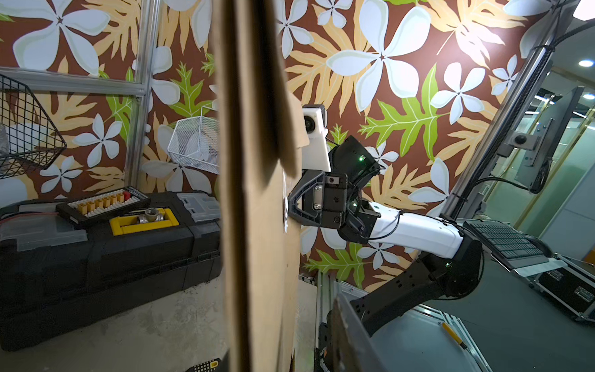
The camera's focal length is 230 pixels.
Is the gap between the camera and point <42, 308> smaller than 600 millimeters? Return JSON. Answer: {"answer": true}
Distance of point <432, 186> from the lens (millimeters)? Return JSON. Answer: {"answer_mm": 693}
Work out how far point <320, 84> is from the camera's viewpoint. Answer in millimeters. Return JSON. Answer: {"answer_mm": 644}
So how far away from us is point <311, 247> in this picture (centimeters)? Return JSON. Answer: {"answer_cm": 82.4}
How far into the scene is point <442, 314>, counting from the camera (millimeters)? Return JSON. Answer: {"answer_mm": 876}
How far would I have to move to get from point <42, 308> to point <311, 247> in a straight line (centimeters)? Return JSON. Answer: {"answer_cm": 63.8}
